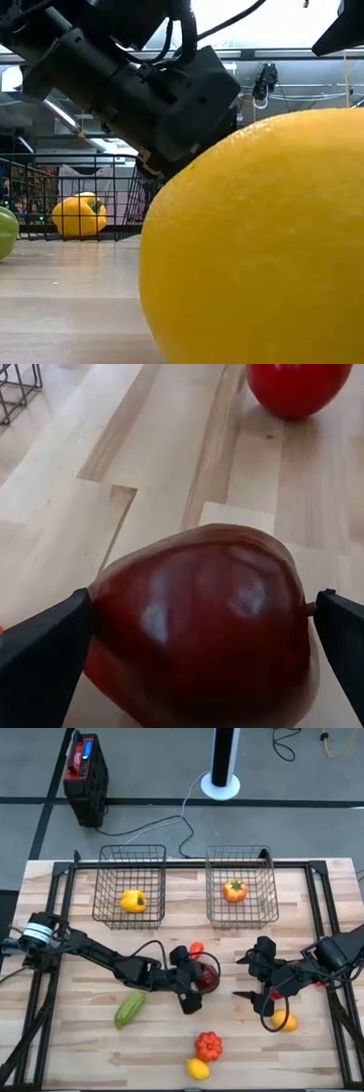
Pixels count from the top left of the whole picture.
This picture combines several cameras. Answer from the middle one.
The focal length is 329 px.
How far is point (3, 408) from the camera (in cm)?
25.2
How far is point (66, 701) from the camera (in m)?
0.087
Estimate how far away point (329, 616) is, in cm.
9.7
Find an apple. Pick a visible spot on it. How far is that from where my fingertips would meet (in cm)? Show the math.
Where the fingertips would meet: pixel (206, 606), depth ≈ 11.0 cm
Apple: pixel (202, 629), depth ≈ 9.1 cm
Ahead = object depth − fingertip depth = 9.1 − 11.0 = -1.9 cm
Right of the fingertips ≈ -0.3 cm
Down from the fingertips ≈ 0.3 cm
Straight-line distance = √(ahead² + right² + down²) = √((-1.9)² + (-0.3)² + 0.3²) = 1.9 cm
